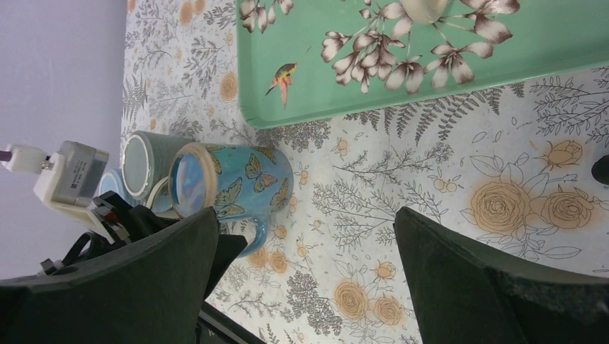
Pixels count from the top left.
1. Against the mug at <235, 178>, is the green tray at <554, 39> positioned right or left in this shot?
Right.
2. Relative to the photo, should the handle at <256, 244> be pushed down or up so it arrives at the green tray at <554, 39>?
Up.
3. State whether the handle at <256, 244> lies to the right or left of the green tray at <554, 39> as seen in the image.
Left.
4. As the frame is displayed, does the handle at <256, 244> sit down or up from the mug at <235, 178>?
Down.
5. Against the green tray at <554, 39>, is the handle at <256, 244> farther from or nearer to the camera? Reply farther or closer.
Farther.
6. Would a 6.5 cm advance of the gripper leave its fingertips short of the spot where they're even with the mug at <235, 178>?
Yep.
